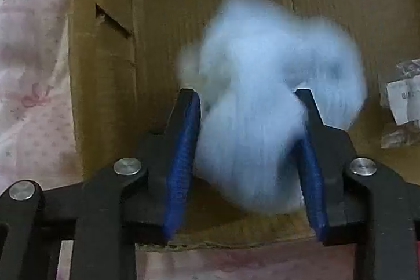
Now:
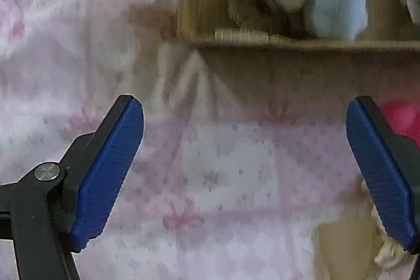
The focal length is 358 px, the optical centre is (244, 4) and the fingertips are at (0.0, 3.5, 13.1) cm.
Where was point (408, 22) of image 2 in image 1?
[390, 125]
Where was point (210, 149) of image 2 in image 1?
out of view
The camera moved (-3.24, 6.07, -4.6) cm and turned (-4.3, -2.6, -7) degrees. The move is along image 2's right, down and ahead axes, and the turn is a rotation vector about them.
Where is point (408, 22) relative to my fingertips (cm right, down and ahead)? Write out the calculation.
Match in image 1: (390, 125)
Lens distortion: too large to triangulate
Estimated depth ≈ 26.4 cm
Right of the camera ≈ 13.0 cm
Down from the camera ≈ 1.4 cm
From the fingertips = (right, down, depth) - fingertips = (13.0, 1.4, 26.4) - (0.0, 3.5, 13.1) = (13.0, -2.1, 13.3) cm
Between the fingers? no
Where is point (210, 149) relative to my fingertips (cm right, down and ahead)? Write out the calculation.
Match in image 1: out of view, so can't triangulate
Estimated depth ≈ 21.0 cm
Right of the camera ≈ -2.1 cm
Down from the camera ≈ 9.0 cm
From the fingertips = (right, down, depth) - fingertips = (-2.1, 9.0, 21.0) - (0.0, 3.5, 13.1) = (-2.1, 5.5, 7.9) cm
Between the fingers? no
